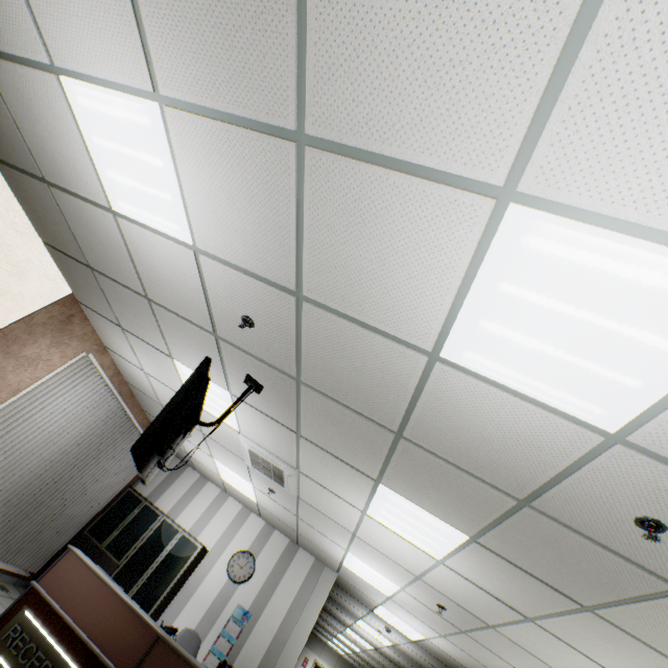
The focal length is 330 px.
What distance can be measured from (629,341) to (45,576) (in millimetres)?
6065

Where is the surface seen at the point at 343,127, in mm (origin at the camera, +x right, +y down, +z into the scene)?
(45, -935, 1516)

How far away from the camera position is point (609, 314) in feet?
4.65

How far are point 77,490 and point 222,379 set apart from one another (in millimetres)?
4952

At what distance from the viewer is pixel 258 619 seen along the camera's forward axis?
642cm

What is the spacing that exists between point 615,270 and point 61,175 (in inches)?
165

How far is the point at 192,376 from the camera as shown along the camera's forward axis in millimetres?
2654

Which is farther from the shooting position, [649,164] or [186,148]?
[186,148]

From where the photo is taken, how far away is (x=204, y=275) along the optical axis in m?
2.83

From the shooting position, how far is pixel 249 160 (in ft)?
6.19

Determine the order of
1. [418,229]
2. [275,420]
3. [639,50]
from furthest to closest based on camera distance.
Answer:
1. [275,420]
2. [418,229]
3. [639,50]

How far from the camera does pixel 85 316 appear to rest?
5.22 meters

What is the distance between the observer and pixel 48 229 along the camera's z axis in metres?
3.94

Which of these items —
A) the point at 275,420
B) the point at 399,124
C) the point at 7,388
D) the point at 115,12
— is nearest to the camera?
the point at 399,124

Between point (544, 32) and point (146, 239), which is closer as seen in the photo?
point (544, 32)

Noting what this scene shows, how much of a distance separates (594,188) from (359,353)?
5.13ft

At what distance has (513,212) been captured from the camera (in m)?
1.37

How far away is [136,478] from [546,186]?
31.2 ft

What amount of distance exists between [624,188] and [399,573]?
5505mm

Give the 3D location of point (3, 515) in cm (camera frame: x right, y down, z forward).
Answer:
(-518, 284, 524)

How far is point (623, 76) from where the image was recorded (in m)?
1.01

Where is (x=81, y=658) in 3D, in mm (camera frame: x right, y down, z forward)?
(-2668, 3430, 3535)

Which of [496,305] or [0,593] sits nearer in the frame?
[496,305]
